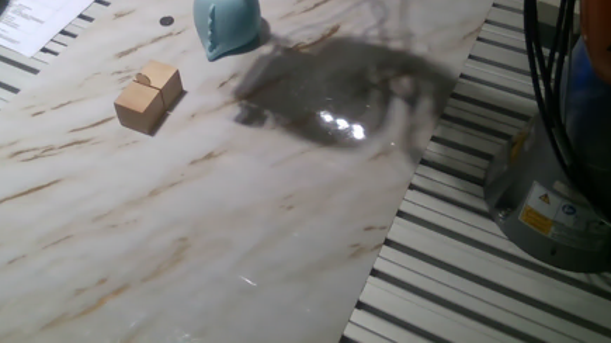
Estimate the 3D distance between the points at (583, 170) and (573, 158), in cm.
1.6
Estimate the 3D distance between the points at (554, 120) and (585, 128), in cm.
3.3
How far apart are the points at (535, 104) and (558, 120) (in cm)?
4.1
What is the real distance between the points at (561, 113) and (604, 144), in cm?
5.3
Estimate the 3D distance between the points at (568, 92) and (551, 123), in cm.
3.7
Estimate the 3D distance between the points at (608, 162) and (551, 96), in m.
0.089
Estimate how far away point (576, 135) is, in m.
0.665
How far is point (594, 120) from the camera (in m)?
0.659
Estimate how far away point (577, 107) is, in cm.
67.0
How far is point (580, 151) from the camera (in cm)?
66.3
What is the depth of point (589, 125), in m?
0.660
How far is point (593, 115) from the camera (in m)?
0.660
